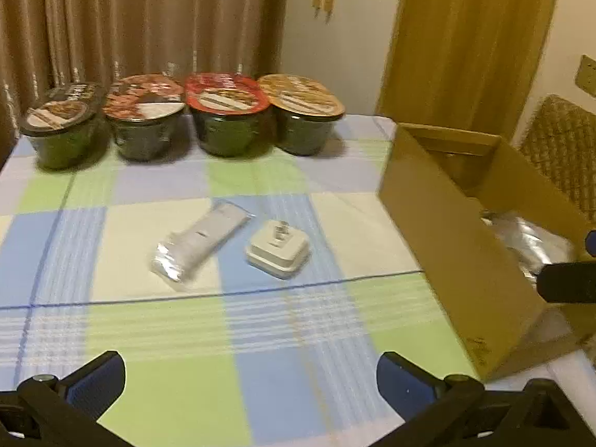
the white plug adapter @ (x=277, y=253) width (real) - 68 millimeters
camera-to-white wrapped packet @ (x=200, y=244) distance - 446 millimeters
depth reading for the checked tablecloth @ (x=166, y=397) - 325 millimeters
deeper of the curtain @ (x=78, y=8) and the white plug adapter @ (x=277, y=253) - the curtain
